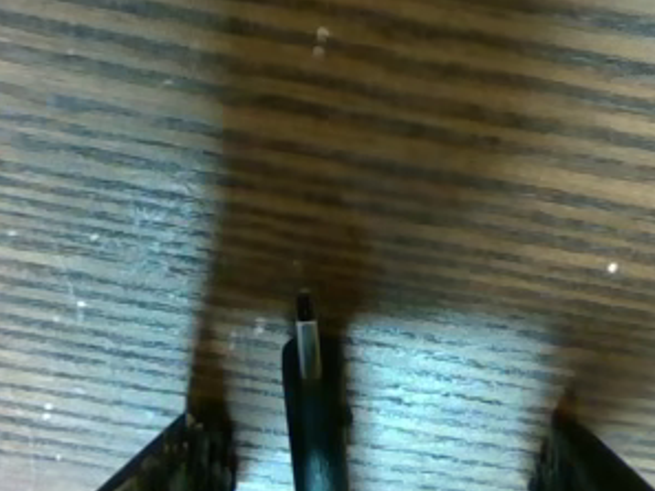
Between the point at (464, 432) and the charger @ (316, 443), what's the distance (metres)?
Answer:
0.020 metres.
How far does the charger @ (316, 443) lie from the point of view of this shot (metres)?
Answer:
0.093 metres.
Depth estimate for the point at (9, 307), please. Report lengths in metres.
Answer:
0.094 metres.
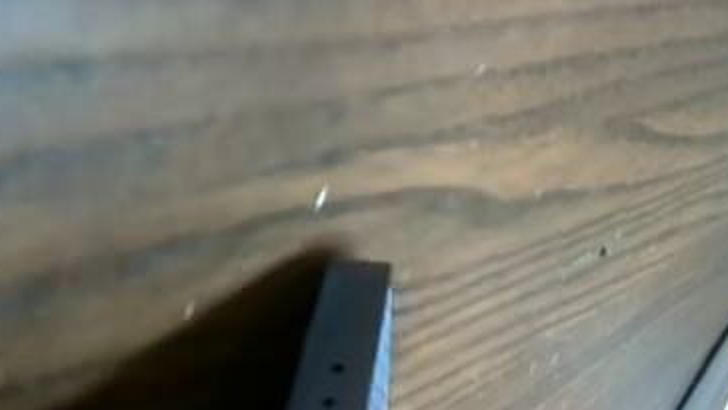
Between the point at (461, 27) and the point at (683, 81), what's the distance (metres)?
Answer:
0.085 metres.
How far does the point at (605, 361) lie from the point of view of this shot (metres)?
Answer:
0.206 metres.
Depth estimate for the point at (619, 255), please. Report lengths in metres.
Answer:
0.166 metres.
